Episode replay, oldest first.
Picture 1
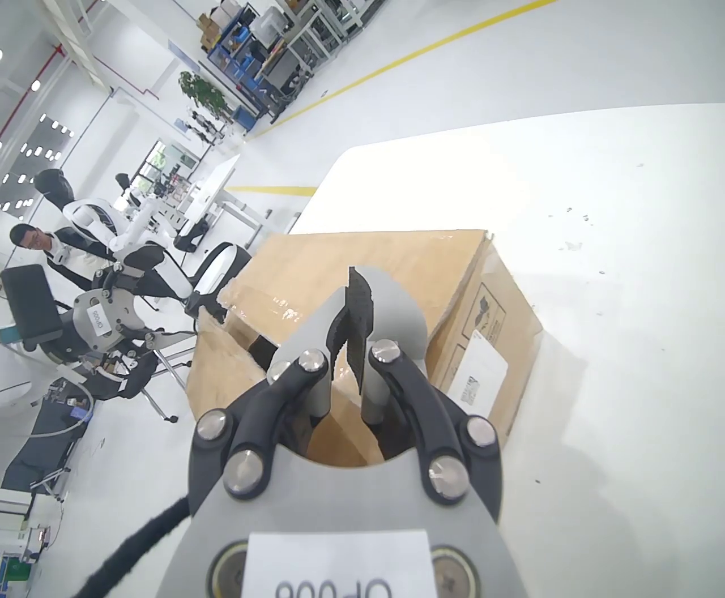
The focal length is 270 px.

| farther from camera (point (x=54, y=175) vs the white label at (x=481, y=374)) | point (x=54, y=175) |
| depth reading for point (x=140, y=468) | 7.2 ft |
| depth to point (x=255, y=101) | 17.3 ft |
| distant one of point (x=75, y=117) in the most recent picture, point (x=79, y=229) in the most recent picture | point (x=75, y=117) in the most recent picture |
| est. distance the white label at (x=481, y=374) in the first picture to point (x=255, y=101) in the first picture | 21.8 ft |
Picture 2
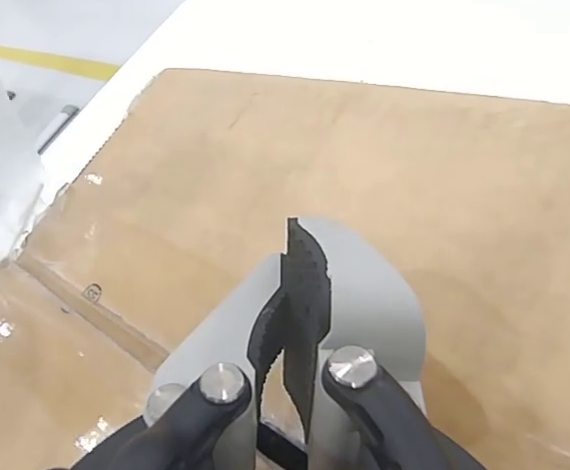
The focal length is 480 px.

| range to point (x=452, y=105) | 0.5 ft |
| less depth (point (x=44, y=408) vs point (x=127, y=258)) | point (x=44, y=408) |
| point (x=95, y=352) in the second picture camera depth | 0.5 ft |
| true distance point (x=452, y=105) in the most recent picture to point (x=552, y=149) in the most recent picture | 0.1 ft |
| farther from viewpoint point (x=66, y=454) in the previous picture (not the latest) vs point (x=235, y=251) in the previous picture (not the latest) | point (x=66, y=454) in the previous picture (not the latest) |
